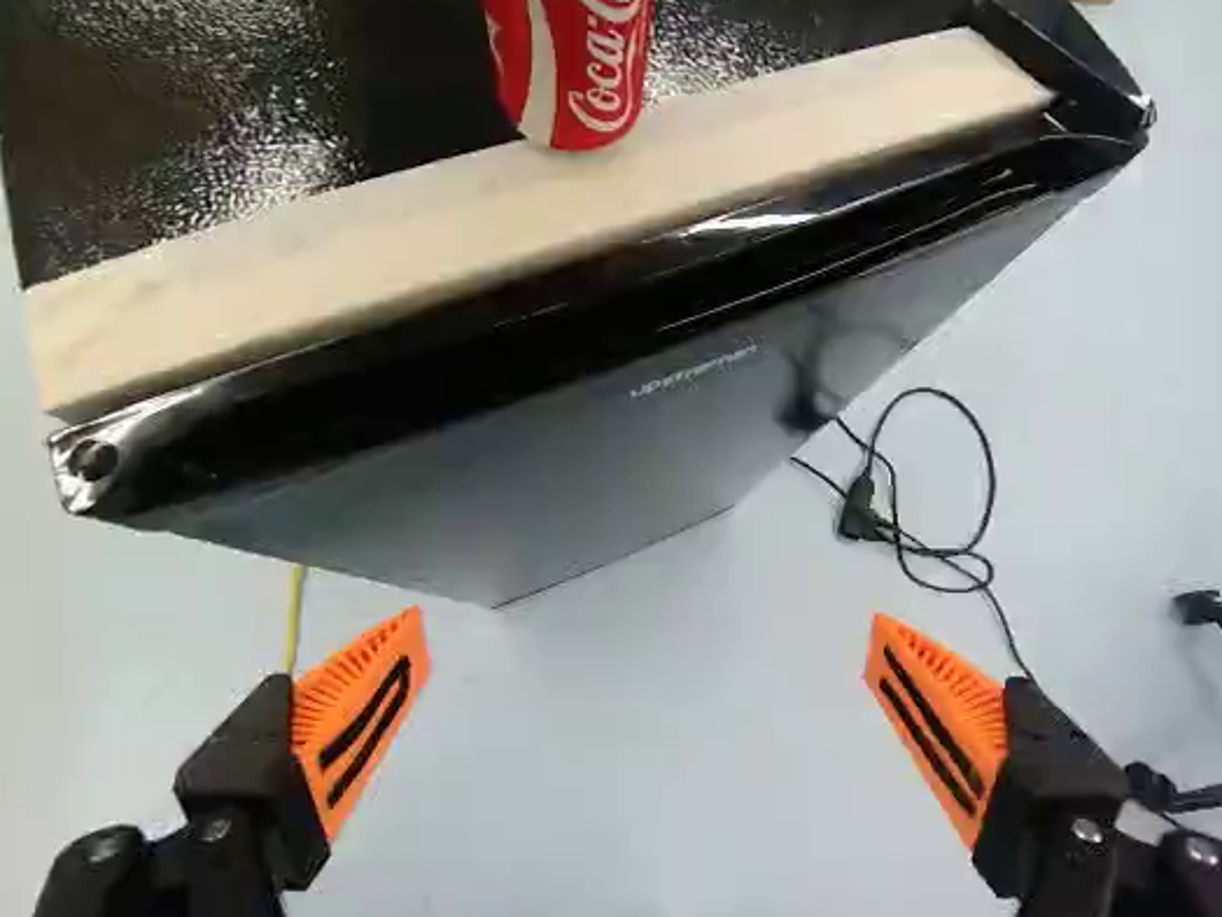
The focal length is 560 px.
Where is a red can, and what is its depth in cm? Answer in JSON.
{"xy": [570, 29], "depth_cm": 17.1}
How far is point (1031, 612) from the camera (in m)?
1.066
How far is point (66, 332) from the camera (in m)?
0.201
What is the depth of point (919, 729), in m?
0.147
